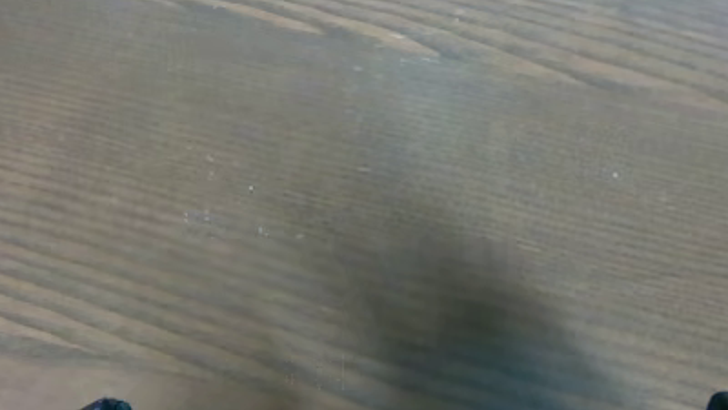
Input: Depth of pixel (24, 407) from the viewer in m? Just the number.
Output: 0.196
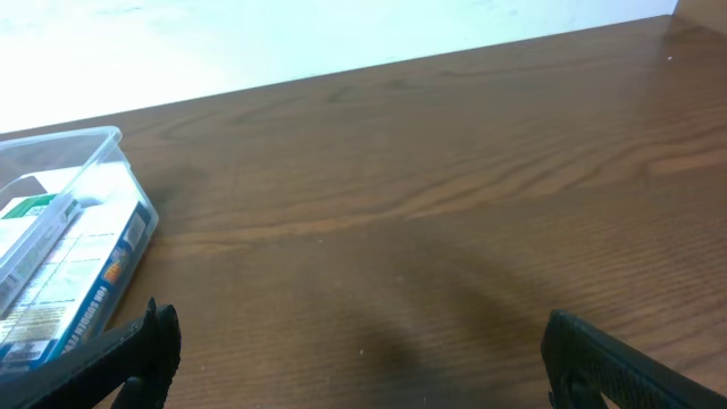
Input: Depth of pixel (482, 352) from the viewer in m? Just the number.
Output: 0.229
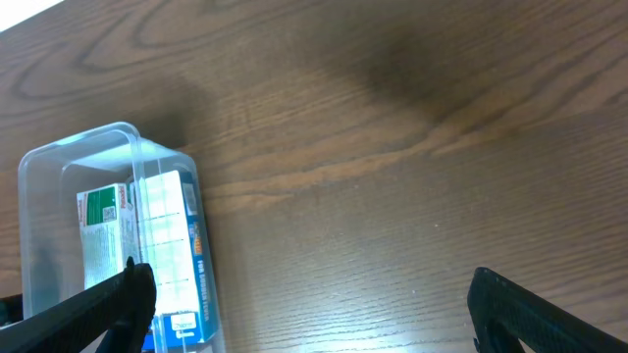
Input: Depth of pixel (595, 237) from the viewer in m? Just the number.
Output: 0.255
